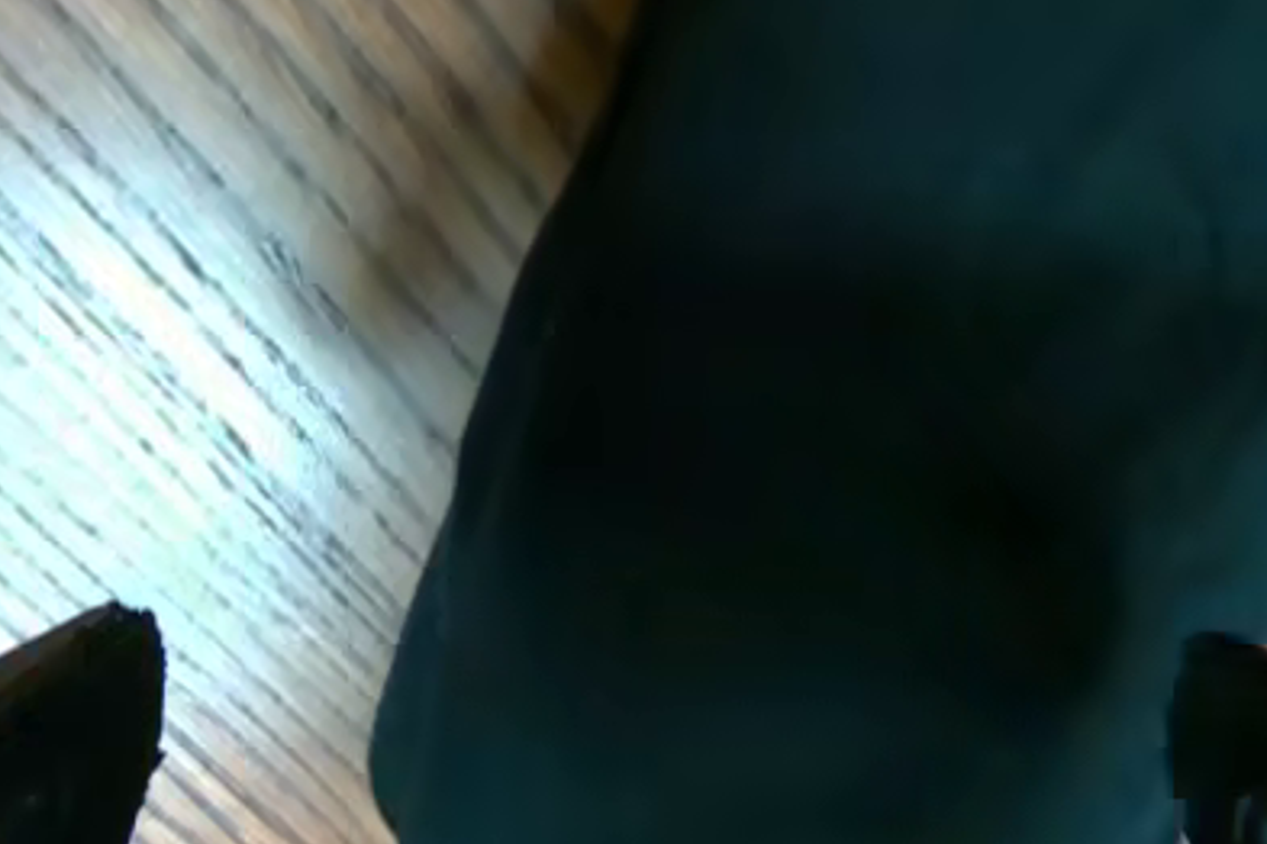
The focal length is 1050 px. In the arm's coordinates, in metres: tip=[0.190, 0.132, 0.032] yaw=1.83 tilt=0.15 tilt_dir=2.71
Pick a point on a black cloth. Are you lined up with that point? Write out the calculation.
Black cloth: at (1084, 146)
Spot straight below the gripper: (628, 481)
Offset right in the image ~ 0.052 m
Offset up in the image ~ 0.041 m
Image right, in the arm's axes = (cos(yaw), sin(yaw)) = (cos(1.83), sin(1.83)) = (-0.256, 0.967)
Image up, in the arm's axes = (-sin(yaw), cos(yaw)) = (-0.967, -0.256)
Move = offset right * image right + offset up * image up = 0.052 * (-0.256, 0.967) + 0.041 * (-0.967, -0.256) = (-0.053, 0.040) m
Target = tip + move = (0.190, 0.132) + (-0.053, 0.040) = (0.137, 0.172) m
Length of the move = sqrt((-0.053)**2 + 0.040**2) = 0.066 m
Lined up (within 0.02 m)? 0.066 >= 0.02, so no
